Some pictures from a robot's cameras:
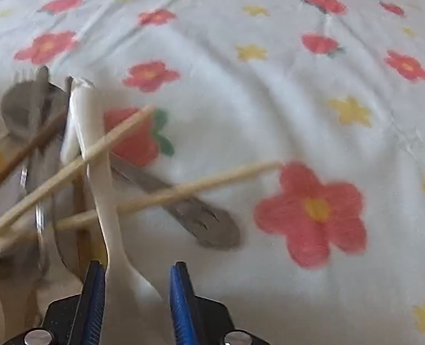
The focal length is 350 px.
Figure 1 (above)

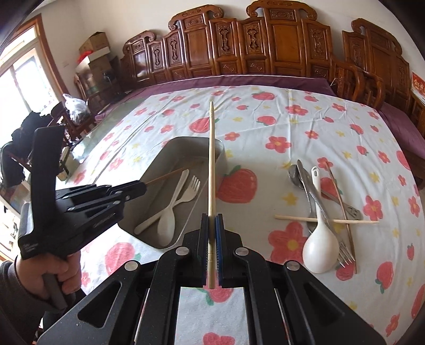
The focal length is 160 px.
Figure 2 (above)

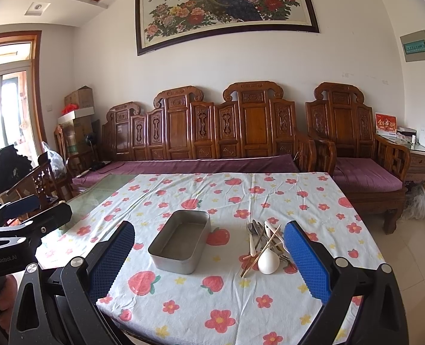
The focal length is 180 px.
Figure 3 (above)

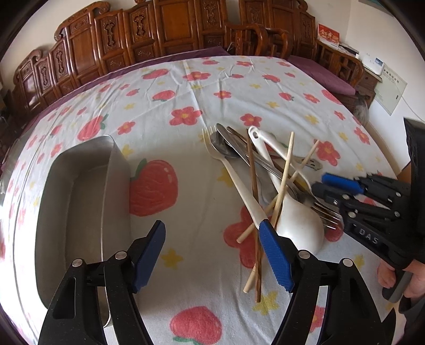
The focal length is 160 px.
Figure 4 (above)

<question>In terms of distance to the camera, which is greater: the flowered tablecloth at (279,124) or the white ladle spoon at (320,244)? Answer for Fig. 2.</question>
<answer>the flowered tablecloth</answer>
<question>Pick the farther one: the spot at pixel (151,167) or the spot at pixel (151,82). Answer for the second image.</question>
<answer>the spot at pixel (151,82)</answer>
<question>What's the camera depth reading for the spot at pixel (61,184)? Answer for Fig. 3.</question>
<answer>approx. 58.3 inches</answer>
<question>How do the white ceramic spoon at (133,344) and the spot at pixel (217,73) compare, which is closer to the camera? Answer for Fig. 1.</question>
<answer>the white ceramic spoon at (133,344)</answer>
